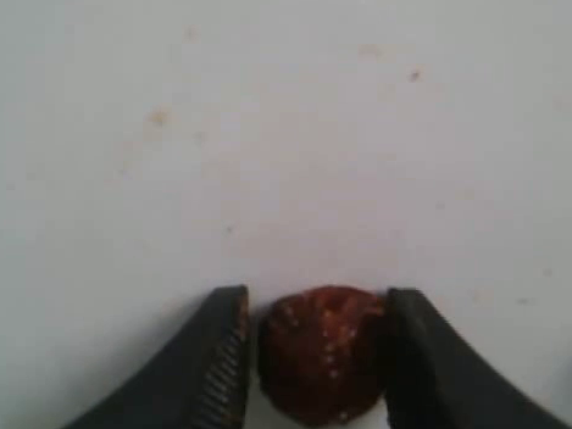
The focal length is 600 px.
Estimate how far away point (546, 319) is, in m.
0.13
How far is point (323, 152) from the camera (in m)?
0.12
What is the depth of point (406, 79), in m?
0.11
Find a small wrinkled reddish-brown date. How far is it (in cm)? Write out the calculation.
Pixel: (321, 355)
Edges: (321, 287), (321, 427)
Size in the image = 427 − 287 = 140 px
Real size ≈ 2.5 cm
Depth = focal length × real size / size in the image = 600 × 2.5 / 140 = 10.7 cm
